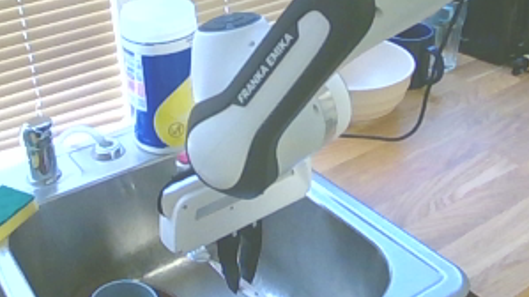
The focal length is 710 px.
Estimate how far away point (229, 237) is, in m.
0.817
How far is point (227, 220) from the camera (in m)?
0.797
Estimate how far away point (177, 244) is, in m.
0.765
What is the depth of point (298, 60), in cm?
55.1
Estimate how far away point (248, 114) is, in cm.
59.3
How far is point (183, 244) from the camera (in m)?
0.769
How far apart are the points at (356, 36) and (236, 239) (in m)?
0.386
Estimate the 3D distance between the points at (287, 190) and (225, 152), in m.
0.257
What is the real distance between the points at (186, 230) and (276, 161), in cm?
19.4
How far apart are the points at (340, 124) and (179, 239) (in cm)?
22.1
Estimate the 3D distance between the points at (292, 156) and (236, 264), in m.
0.256
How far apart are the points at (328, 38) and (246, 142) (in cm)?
12.5
